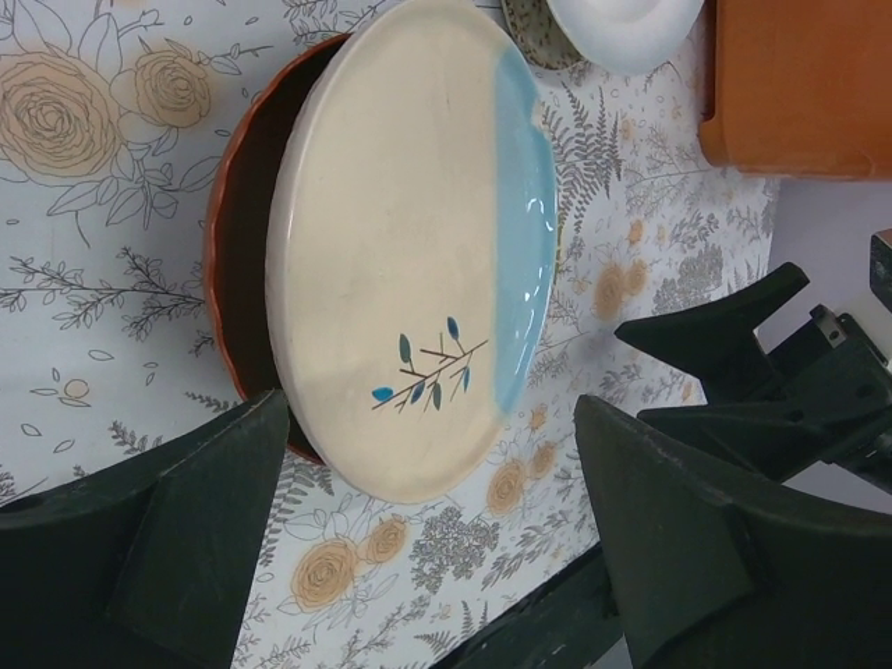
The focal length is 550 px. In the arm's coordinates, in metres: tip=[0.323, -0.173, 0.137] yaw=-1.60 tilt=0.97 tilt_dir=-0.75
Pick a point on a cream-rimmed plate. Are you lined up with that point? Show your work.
Cream-rimmed plate: pixel (410, 243)
Where the gripper would land if lowered vertically: (331, 371)
Gap right in the image: about 0.047 m
Gap up in the image: about 0.041 m
Image right, in the arm's axes = (cos(yaw), sin(yaw)) = (cos(-1.60), sin(-1.60)) = (-0.029, -1.000)
Image up, in the arm's axes = (-sin(yaw), cos(yaw)) = (1.000, -0.029)
Move = gap right * image right + gap up * image up = 0.047 * (-0.029, -1.000) + 0.041 * (1.000, -0.029) = (0.040, -0.048) m
Target = tip + move = (0.323, -0.173) + (0.040, -0.048) = (0.363, -0.221) m
Distance to move = sqrt(0.040^2 + (-0.048)^2) = 0.062 m
Lined up (within 0.02 m)? 0.062 >= 0.02, so no
